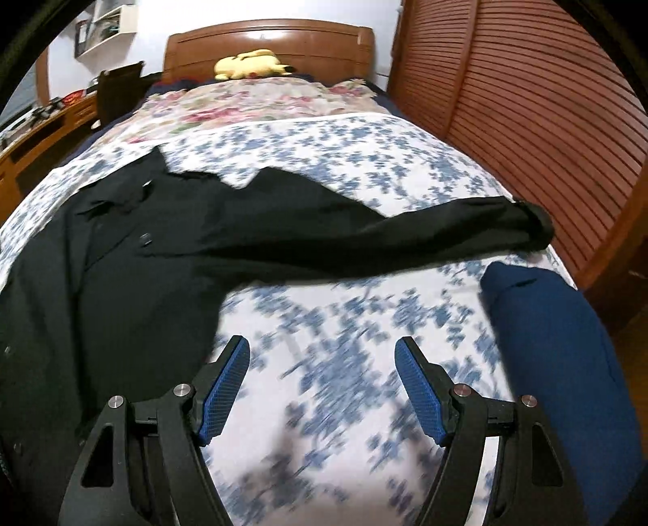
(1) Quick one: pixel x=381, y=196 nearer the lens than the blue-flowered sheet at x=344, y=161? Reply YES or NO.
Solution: YES
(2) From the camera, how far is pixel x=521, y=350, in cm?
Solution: 15.3 centimetres
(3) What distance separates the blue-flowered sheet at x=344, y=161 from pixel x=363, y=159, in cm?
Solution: 3.1 centimetres
